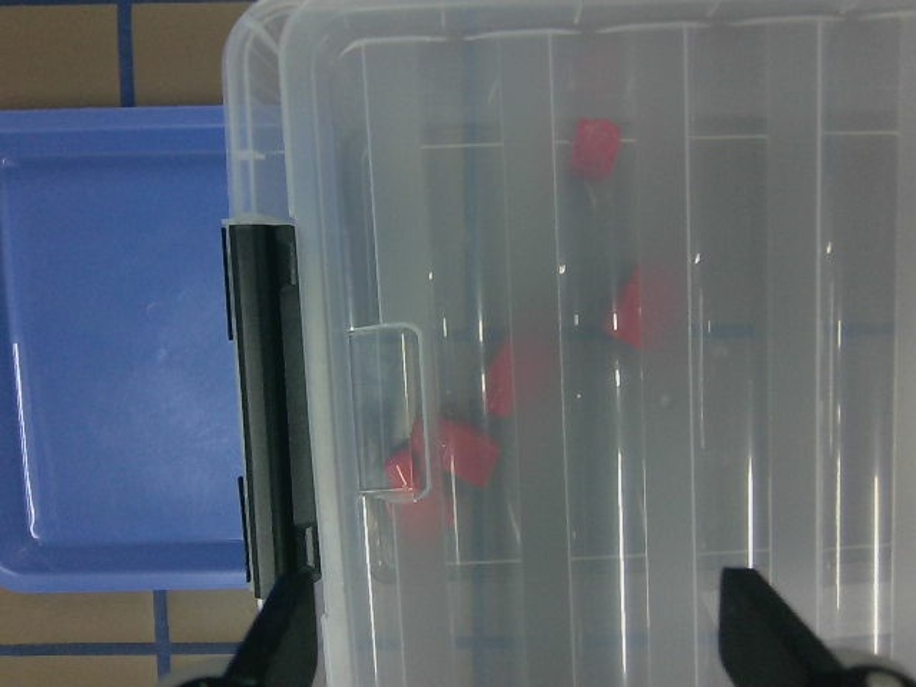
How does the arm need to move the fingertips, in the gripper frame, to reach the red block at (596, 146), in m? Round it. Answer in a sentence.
You'd move 0.05 m right, 0.13 m up and 0.17 m forward.
